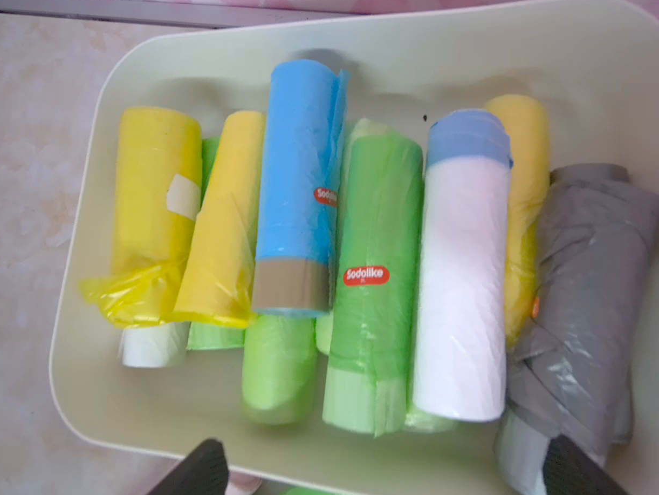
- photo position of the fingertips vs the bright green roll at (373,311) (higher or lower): lower
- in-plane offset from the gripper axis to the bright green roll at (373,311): left by 3 mm, down by 22 mm
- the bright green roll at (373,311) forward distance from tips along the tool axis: 94 mm
